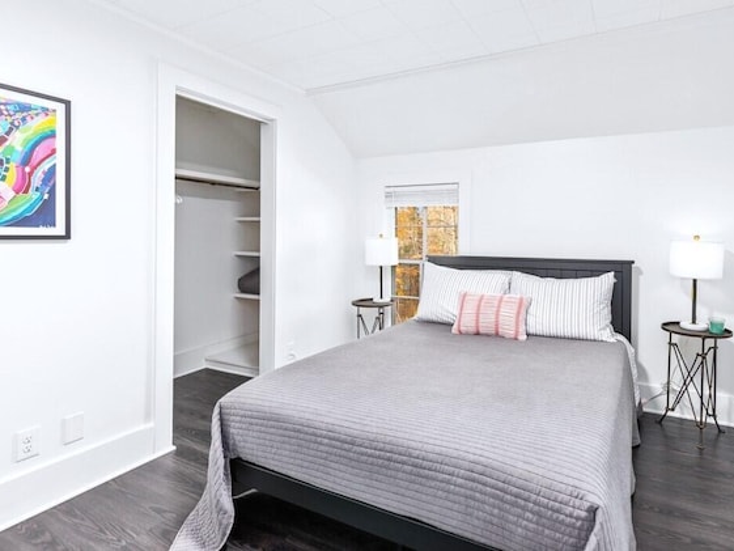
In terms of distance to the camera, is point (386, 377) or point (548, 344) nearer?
point (386, 377)

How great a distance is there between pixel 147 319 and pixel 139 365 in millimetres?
248

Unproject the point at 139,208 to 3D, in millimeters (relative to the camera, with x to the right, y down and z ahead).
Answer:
(-1207, -354, 2637)

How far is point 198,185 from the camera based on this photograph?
14.3ft

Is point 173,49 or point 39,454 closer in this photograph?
point 39,454

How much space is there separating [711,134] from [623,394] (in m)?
2.04

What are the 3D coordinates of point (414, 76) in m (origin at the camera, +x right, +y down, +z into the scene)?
(0.32, -1.36, 3.41)

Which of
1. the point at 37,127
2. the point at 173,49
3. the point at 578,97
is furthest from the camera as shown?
the point at 578,97

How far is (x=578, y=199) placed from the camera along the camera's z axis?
362 cm

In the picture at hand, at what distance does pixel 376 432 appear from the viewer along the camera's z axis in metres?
1.70

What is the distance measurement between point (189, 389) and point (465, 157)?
2.86 m

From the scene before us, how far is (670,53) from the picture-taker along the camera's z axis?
9.26 ft

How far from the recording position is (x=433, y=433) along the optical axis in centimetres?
164

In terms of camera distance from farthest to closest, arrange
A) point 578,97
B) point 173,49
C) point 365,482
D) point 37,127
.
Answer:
point 578,97
point 173,49
point 37,127
point 365,482

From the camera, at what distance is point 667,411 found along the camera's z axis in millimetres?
3337

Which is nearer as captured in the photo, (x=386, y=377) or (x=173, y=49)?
(x=386, y=377)

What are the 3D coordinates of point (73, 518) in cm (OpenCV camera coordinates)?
(-127, 105, 215)

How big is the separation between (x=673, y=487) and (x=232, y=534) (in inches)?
81.0

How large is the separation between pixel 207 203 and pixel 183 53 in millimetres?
1803

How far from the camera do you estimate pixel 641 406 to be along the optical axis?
3.31m

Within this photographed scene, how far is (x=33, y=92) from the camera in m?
2.15

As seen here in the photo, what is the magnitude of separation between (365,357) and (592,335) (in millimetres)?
1436

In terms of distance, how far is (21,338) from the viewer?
217 cm
